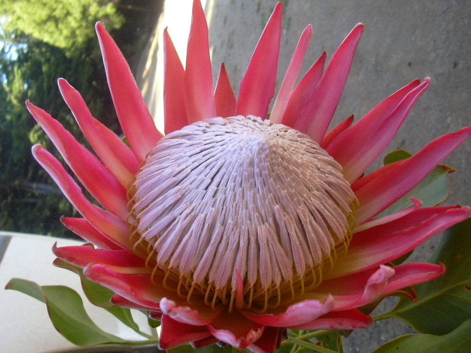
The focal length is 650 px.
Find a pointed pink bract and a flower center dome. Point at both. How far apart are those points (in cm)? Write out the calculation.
Pointed pink bract: at (127, 98), depth ≈ 26.1 cm
Flower center dome: at (240, 212), depth ≈ 23.0 cm
Gap in the image plane ≈ 6.3 cm
Depth gap = 26.1 − 23.0 = 3.1 cm
Distance = √(gap in the image plane² + depth gap²) = √(6.3² + 3.1²) = 7.0 cm
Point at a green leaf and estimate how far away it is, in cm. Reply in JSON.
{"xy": [70, 315], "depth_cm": 27.5}
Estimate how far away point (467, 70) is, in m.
0.363
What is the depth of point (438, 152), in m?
0.240
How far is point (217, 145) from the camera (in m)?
0.240
